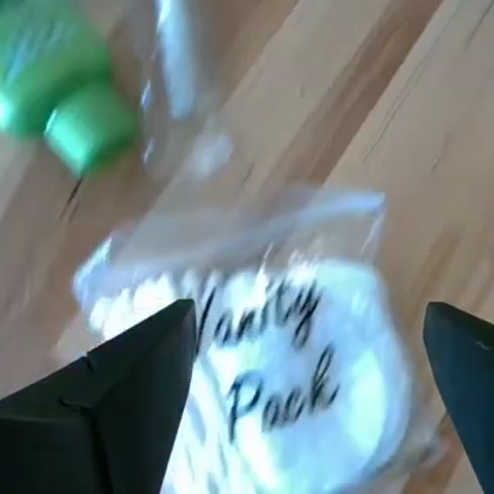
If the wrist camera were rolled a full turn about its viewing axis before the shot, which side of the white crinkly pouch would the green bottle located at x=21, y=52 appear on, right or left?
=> Left.
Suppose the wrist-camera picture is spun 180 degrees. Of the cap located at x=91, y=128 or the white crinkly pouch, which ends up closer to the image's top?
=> The white crinkly pouch.
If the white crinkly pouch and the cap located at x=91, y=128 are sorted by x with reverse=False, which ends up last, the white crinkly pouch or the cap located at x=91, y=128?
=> The white crinkly pouch.
